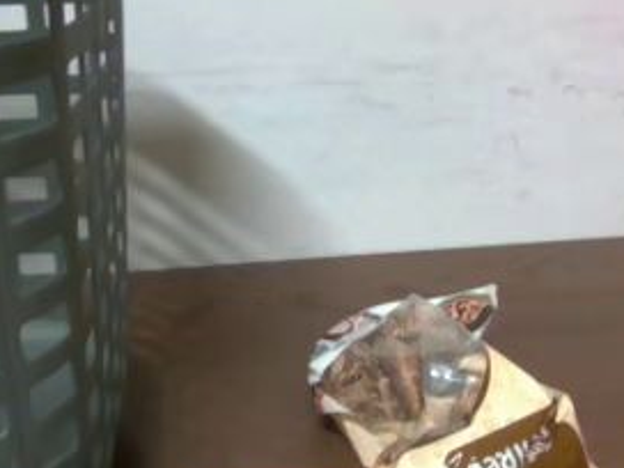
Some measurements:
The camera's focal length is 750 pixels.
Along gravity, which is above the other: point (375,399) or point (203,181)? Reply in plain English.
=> The one that's higher is point (203,181).
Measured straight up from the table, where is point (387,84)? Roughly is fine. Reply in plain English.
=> Point (387,84) is 140mm above the table.
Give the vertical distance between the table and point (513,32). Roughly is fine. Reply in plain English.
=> Point (513,32) is 174mm above the table.
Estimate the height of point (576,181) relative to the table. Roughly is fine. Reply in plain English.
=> Point (576,181) is 53mm above the table.
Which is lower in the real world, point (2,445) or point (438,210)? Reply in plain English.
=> The one that's lower is point (438,210).
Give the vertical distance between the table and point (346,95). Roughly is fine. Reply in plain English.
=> Point (346,95) is 133mm above the table.
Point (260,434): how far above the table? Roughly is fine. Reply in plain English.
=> Measured up from the table, point (260,434) is at 0mm.
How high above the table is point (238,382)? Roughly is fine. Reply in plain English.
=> Relative to the table, the height of point (238,382) is 0mm.
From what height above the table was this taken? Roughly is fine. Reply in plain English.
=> The lens's height over the table is 250mm.
